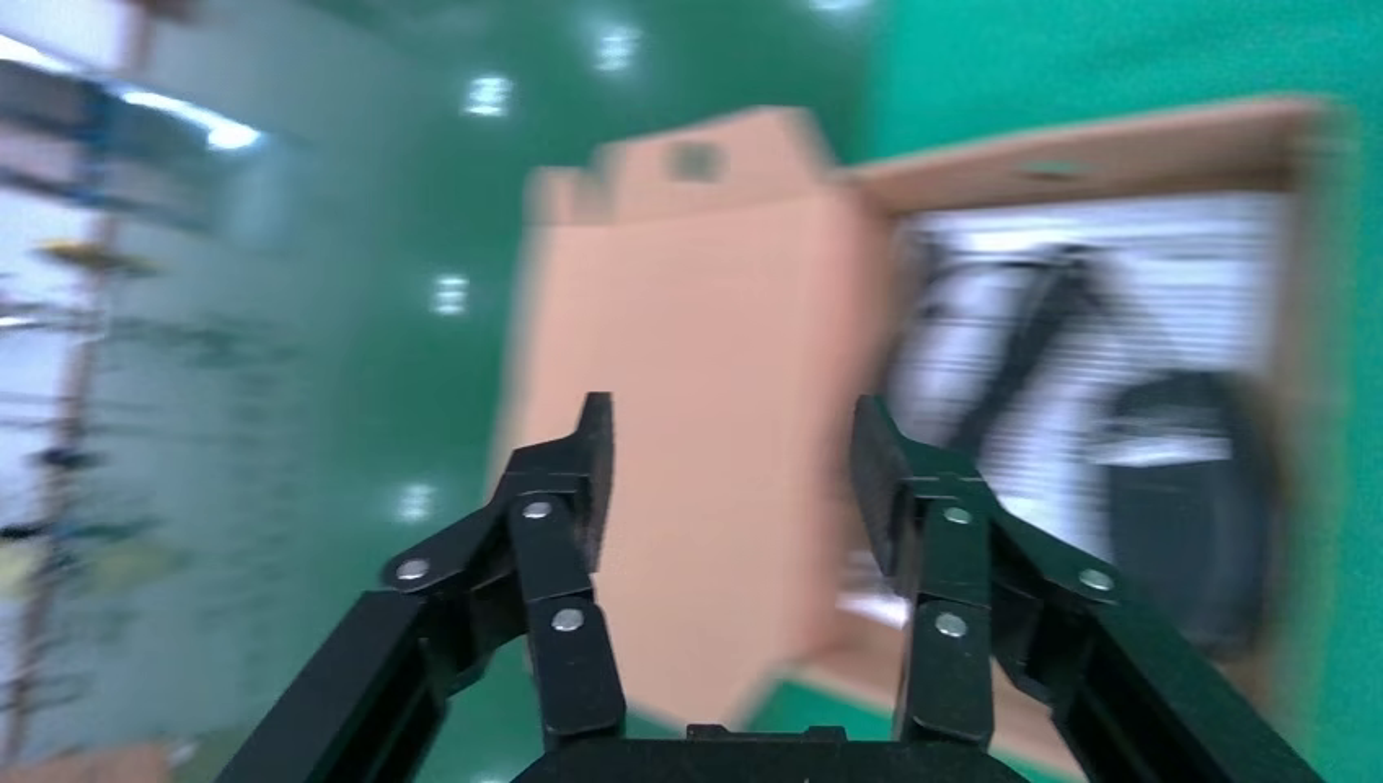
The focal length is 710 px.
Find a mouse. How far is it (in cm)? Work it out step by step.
Pixel: (1178, 444)
Endpoints: (1160, 372), (1227, 656)
Apparent size = sqrt((1227 - 1160)**2 + (656 - 372)**2) = 292 px
Physical size ~ 11.5 cm
Depth = focal length * physical size / apparent size = 710 * 11.5 / 292 = 28.0 cm
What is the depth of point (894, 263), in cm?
39.2
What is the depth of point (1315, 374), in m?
0.26
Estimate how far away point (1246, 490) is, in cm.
27.4
